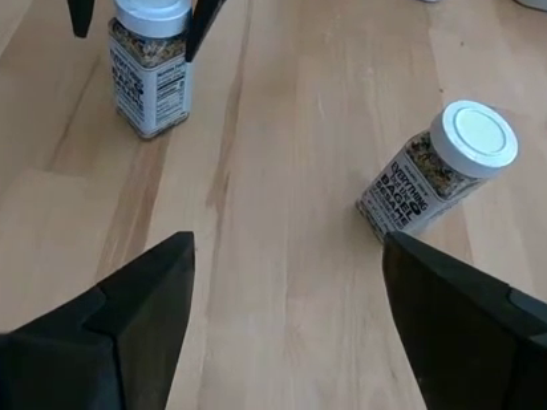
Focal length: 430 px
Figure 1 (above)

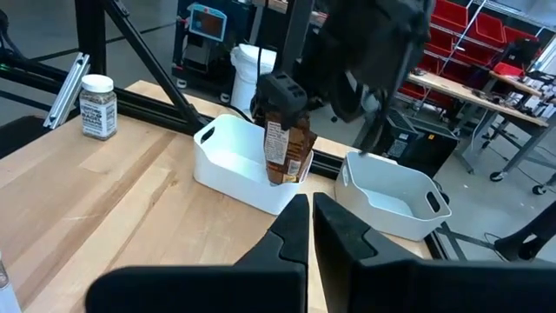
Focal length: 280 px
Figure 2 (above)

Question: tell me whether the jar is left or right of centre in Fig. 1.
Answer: right

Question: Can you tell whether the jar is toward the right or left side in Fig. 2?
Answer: left

